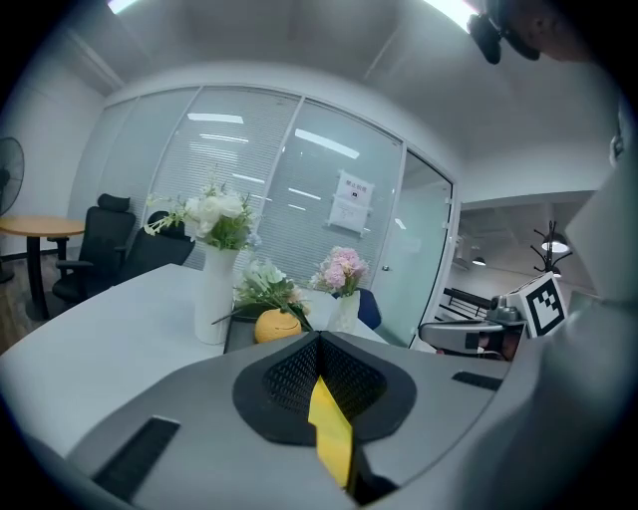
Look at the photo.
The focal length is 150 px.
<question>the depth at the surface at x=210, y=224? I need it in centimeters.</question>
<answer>22.9 cm</answer>
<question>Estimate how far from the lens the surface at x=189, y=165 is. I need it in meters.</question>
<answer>0.927 m</answer>
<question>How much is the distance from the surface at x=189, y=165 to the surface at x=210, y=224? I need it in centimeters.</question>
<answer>134.2 cm</answer>
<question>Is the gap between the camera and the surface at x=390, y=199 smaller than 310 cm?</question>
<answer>Yes</answer>
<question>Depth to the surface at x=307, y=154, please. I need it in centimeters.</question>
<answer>111.3 cm</answer>
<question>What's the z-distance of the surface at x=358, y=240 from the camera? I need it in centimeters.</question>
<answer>129.1 cm</answer>
